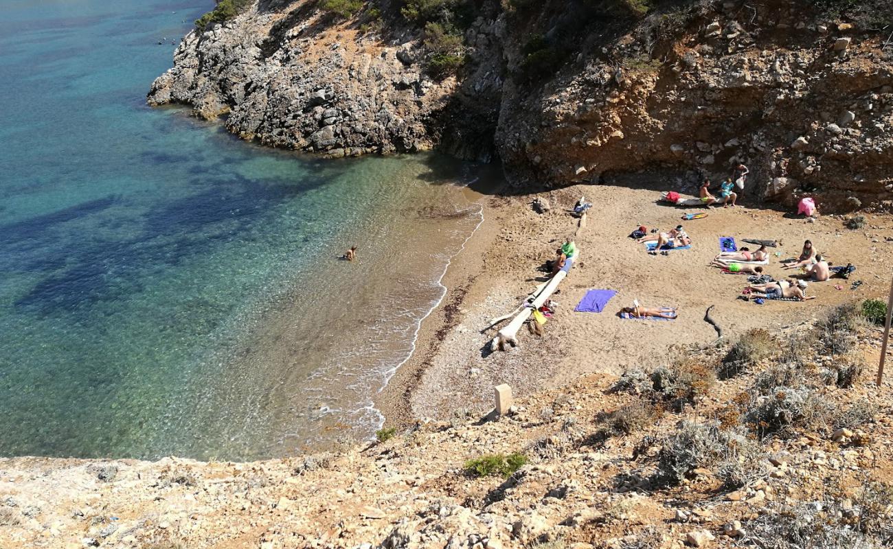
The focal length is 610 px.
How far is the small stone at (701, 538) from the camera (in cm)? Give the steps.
Endpoints: (685, 540), (714, 538)
Real span ≈ 31.5 cm
Span in the image = √((714 − 685)² + (540 − 538)²) = 29 px
Distance = focal length × real span / span in the image = 610 × 31.5 / 29 = 662.6 cm
